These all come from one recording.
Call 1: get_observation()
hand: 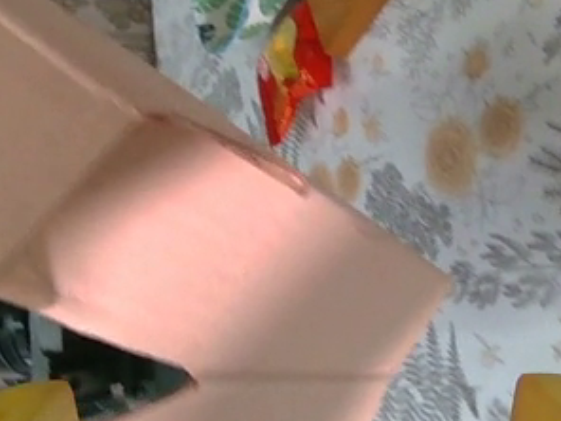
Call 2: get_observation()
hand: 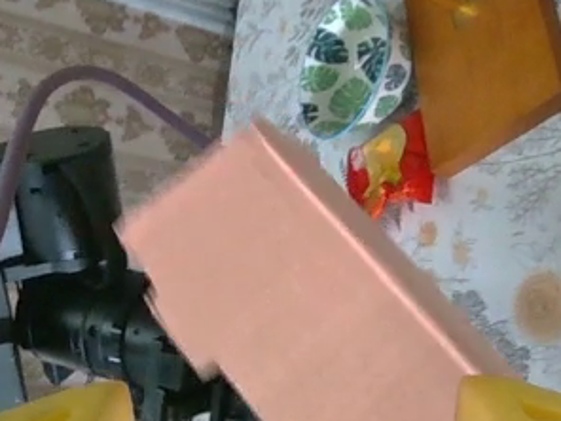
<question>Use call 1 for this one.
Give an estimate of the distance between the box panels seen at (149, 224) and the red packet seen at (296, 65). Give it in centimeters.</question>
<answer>40.0 cm</answer>
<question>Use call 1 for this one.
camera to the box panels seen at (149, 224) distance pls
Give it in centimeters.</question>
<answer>10.7 cm</answer>
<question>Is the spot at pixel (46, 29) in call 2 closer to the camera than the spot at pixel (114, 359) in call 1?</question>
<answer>no</answer>
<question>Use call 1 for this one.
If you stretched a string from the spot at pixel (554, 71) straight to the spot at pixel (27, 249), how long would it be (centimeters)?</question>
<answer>29.0 cm</answer>
